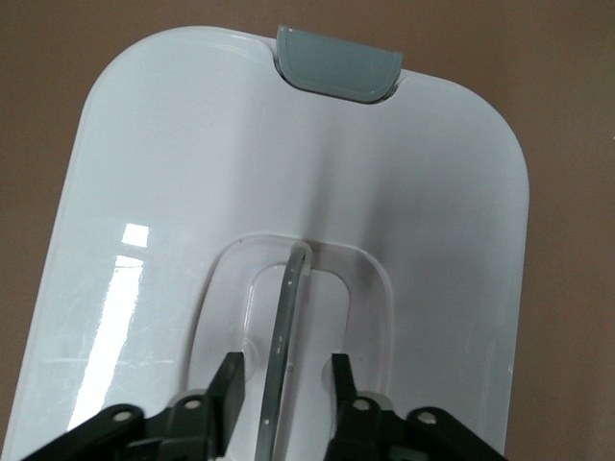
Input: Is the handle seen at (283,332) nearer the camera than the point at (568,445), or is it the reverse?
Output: the handle seen at (283,332)
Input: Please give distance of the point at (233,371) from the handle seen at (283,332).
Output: 3.8cm
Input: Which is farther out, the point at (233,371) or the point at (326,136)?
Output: the point at (326,136)
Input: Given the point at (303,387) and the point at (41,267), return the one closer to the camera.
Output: the point at (303,387)
